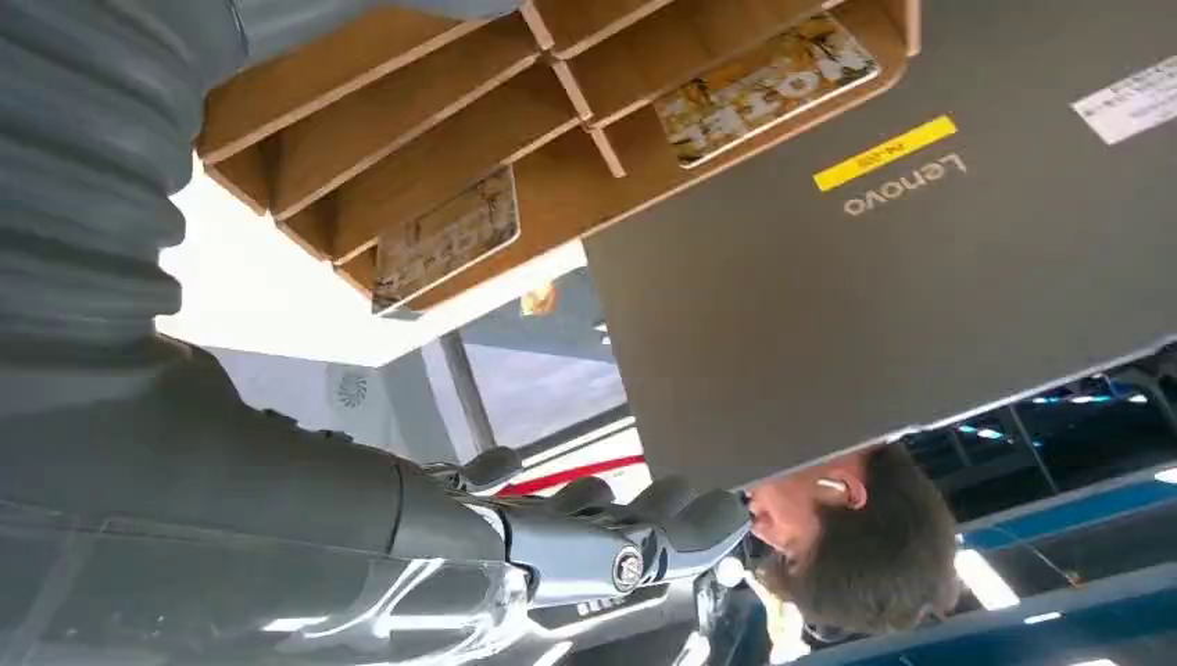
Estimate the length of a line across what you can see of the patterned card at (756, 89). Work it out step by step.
Real span ≈ 5.5 cm
Edges: (667, 134), (856, 40)
Span in the image = √((856 − 667)² + (134 − 40)²) = 211 px
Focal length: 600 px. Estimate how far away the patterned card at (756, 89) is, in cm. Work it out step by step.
Depth = focal length × real span ÷ span in the image = 600 × 5.5 ÷ 211 = 15.6 cm
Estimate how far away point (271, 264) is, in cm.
42.7
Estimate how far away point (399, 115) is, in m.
0.183
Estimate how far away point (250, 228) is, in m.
0.375
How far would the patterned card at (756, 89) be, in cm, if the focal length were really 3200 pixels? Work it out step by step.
Depth = focal length × real span ÷ span in the image = 3200 × 5.5 ÷ 211 = 83.4 cm
